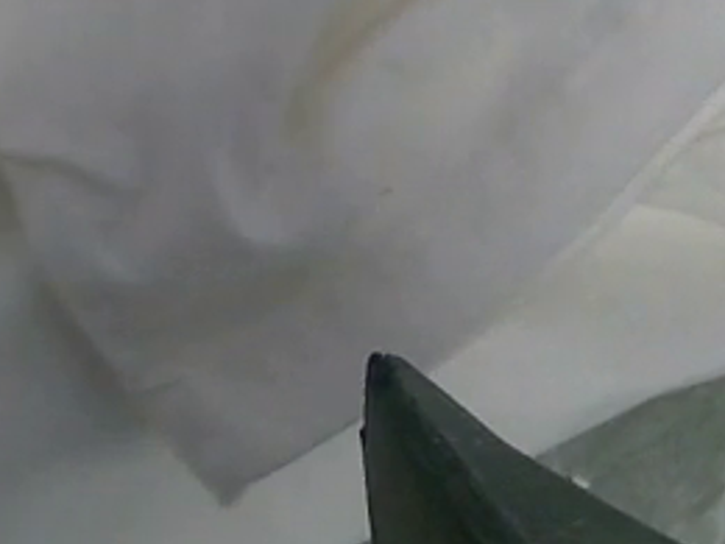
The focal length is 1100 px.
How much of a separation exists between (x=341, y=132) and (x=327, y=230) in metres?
0.017

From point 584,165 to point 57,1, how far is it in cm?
9.4

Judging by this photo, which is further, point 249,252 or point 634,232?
point 634,232

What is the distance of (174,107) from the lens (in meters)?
0.169

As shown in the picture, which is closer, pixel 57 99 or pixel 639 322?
pixel 57 99

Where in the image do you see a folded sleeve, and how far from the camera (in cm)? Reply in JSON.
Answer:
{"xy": [447, 43], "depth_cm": 18.6}

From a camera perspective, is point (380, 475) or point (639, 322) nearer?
point (380, 475)

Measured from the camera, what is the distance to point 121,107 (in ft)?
0.541

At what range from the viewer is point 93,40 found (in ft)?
0.532

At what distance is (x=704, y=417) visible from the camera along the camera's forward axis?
0.865ft

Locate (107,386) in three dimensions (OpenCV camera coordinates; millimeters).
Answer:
(-45, 20, 188)

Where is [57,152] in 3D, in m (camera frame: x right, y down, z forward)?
(-0.046, -0.018, 0.162)

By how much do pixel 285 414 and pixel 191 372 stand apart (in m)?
0.022

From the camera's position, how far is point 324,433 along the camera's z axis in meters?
0.208

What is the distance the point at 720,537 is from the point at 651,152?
120 mm

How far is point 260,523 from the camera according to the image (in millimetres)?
210

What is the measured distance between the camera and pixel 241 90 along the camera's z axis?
6.85 inches

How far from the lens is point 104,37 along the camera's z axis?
0.163m
